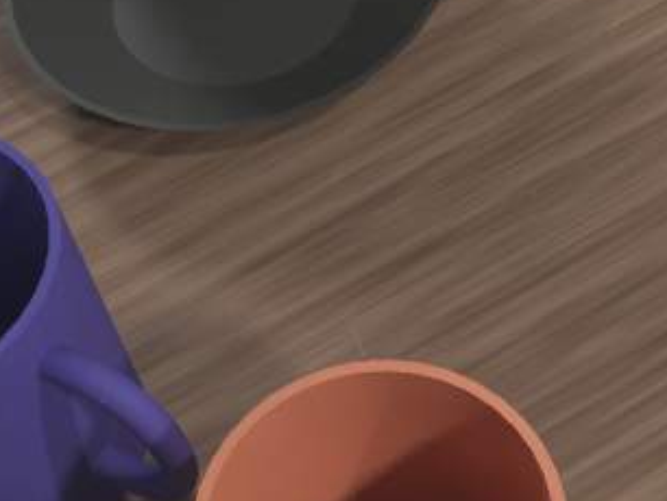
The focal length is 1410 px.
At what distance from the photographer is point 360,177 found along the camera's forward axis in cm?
48.9

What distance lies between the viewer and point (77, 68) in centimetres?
51.0

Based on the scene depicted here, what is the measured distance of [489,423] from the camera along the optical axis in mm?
337

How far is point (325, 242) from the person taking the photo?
475 mm
